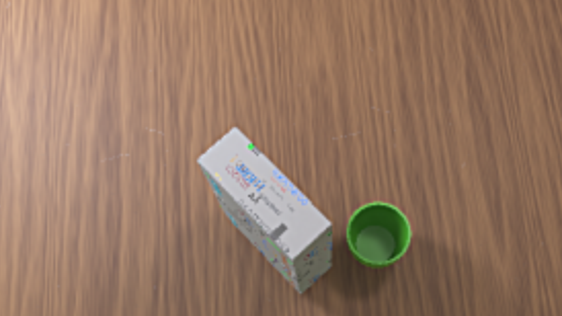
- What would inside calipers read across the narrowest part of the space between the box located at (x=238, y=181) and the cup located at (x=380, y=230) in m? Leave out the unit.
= 0.02
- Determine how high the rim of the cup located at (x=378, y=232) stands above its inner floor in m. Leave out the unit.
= 0.05
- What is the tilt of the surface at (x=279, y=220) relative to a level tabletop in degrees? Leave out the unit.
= 0
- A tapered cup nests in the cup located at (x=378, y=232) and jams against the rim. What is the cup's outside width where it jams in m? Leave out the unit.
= 0.06
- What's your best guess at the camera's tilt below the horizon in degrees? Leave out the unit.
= 69
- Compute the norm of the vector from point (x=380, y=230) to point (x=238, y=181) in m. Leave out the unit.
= 0.22
